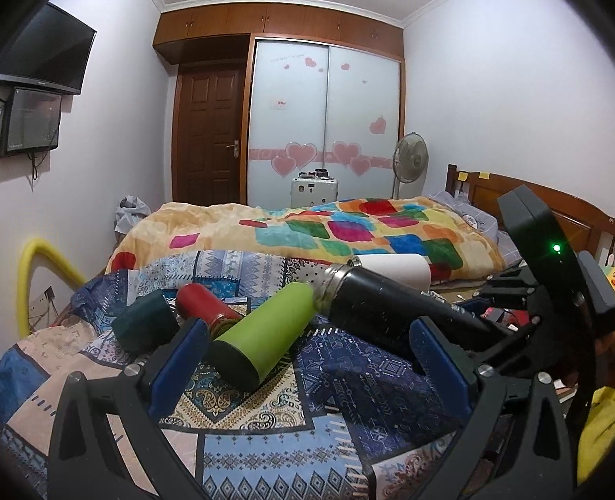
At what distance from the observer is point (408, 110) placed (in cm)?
199.8

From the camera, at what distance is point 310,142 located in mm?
2082

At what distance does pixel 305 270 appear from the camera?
636 mm

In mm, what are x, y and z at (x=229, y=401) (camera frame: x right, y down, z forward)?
(-81, 157, 208)

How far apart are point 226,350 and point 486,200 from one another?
64.69 inches

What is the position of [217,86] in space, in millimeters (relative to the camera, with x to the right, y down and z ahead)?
(-1039, -1871, 2187)

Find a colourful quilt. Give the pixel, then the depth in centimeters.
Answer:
[341,232], 87.5 centimeters

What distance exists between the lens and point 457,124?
140.3cm

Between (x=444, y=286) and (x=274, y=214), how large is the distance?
32.45 inches

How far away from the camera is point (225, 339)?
21.5cm

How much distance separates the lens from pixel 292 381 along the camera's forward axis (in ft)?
0.795

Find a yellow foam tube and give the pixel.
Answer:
(24, 281)

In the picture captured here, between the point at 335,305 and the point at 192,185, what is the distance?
2840mm

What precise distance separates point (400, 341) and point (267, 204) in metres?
2.149

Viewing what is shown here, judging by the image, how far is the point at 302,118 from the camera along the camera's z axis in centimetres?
199.0

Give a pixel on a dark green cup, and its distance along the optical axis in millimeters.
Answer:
(145, 322), 242 millimeters

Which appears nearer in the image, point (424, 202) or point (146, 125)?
point (424, 202)

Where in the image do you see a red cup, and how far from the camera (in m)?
(207, 307), 0.281 m

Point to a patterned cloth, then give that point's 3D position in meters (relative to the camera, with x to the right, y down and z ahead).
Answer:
(373,386), at (0.073, 0.152, 0.234)

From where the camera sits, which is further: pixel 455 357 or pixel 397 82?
pixel 397 82

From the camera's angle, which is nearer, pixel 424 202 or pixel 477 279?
pixel 477 279

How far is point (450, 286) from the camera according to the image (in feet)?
2.687
